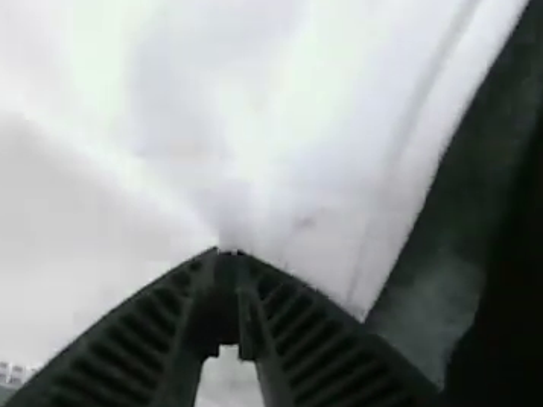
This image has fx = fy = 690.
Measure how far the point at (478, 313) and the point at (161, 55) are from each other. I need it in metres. 0.079 metres
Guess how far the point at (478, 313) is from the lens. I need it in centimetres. 13.8 centimetres
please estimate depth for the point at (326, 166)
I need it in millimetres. 124 millimetres
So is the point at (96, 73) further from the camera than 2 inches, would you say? Yep
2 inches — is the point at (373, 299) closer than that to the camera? Nope
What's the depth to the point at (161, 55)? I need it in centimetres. 11.9 centimetres
